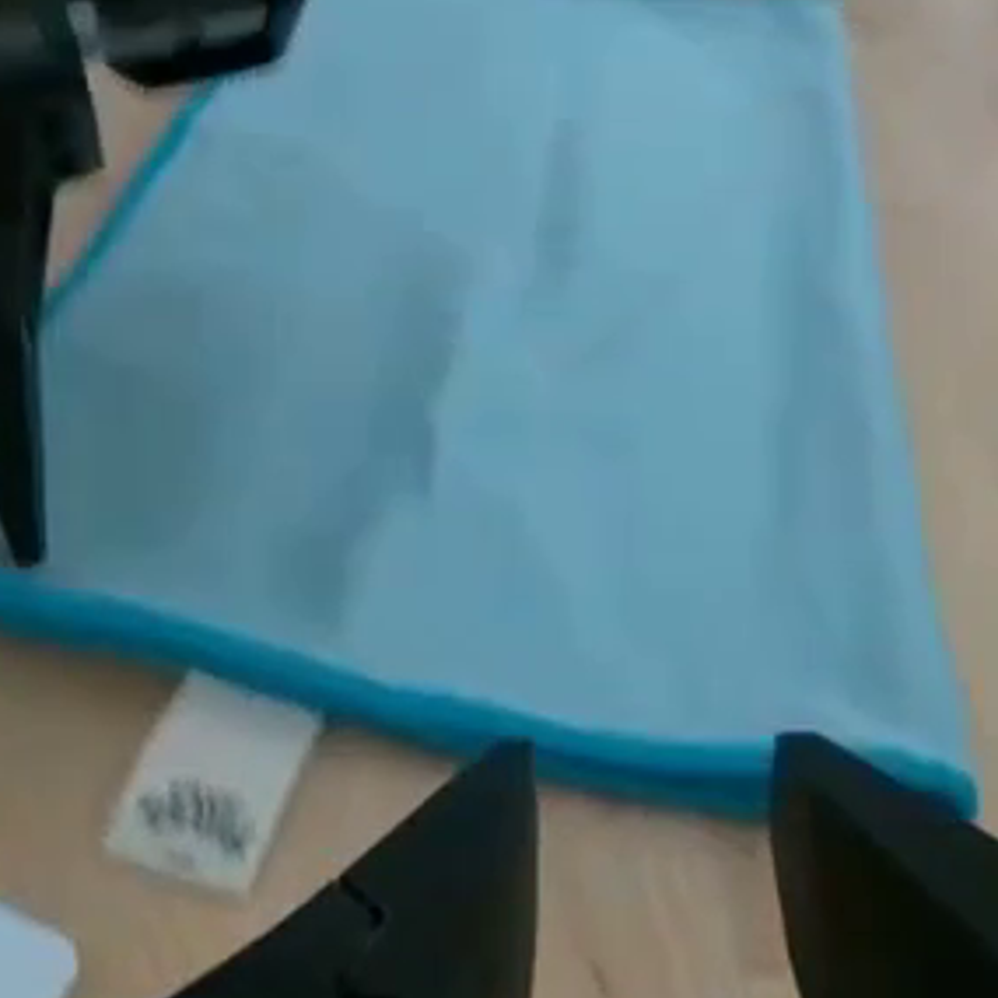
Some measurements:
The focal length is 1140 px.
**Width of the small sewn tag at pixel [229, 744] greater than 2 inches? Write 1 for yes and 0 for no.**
0

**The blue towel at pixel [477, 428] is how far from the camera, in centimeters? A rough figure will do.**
26 centimeters

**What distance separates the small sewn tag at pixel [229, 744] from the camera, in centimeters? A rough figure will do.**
19 centimeters

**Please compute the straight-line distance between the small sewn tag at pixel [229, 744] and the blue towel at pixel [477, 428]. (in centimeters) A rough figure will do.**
10 centimeters

